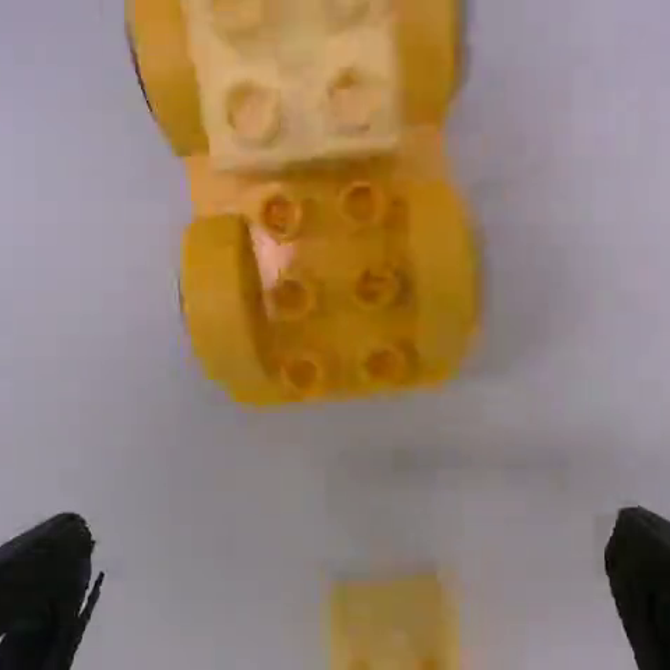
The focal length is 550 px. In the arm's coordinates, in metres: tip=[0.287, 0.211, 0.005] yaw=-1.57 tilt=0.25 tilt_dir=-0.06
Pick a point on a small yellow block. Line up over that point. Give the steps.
Small yellow block: pixel (392, 624)
Spot straight below the gripper: (350, 449)
Gap right in the picture ≈ 0.011 m
Gap up in the picture ≈ -0.046 m
Picture right, in the arm's axes = (cos(yaw), sin(yaw)) = (cos(-1.57), sin(-1.57)) = (0.001, -1.000)
Picture up, in the arm's axes = (-sin(yaw), cos(yaw)) = (1.000, 0.001)
Move = gap right × picture right + gap up × picture up = 0.011 × (0.001, -1.000) + (-0.046) × (1.000, 0.001) = (-0.046, -0.011) m
New position = tip + move = (0.287, 0.211) + (-0.046, -0.011) = (0.241, 0.200) m
Length of the move = √((-0.046)² + (-0.011)²) = 0.047 m
Already lined up (within 0.02 m)? 0.047 ≥ 0.02, so no
